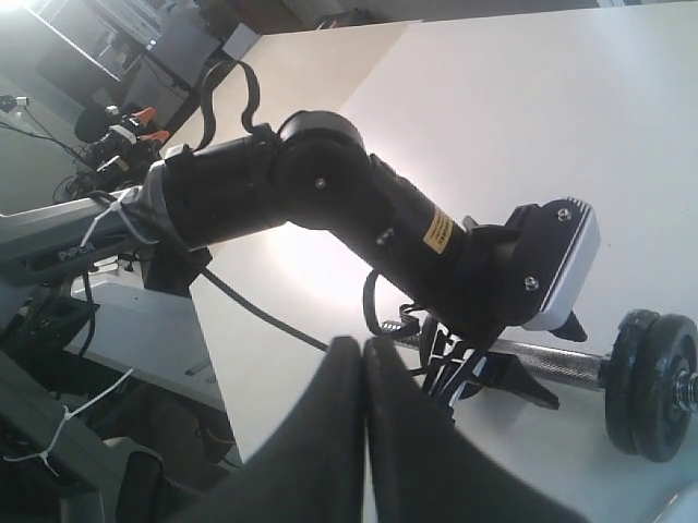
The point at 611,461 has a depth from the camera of 390 mm.
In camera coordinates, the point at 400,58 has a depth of 1134 mm.
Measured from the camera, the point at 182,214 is 346 mm away.
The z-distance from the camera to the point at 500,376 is 379 mm.
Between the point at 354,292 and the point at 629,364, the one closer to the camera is the point at 629,364.
